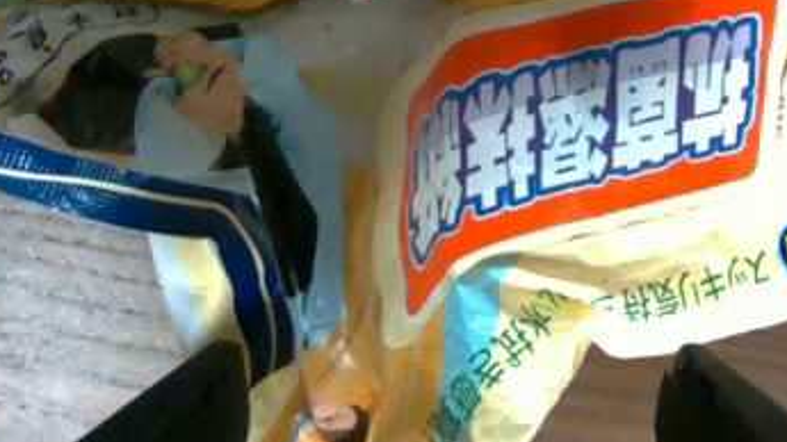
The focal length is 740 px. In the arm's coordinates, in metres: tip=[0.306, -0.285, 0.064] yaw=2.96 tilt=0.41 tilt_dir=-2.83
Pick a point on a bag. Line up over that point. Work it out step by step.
Bag: pixel (523, 112)
Spot straight below the gripper: (397, 311)
Gap right in the picture ≈ 0.020 m
Gap up in the picture ≈ 0.029 m
Picture right, in the arm's axes = (cos(yaw), sin(yaw)) = (cos(2.96), sin(2.96)) = (-0.984, 0.181)
Picture up, in the arm's axes = (-sin(yaw), cos(yaw)) = (-0.181, -0.984)
Move = gap right × picture right + gap up × picture up = 0.020 × (-0.984, 0.181) + 0.029 × (-0.181, -0.984) = (-0.025, -0.025) m
Target = tip + move = (0.306, -0.285) + (-0.025, -0.025) = (0.281, -0.310) m
Length of the move = √((-0.025)² + (-0.025)²) = 0.035 m
Lined up to begin with (within 0.02 m)? 0.035 ≥ 0.02, so no
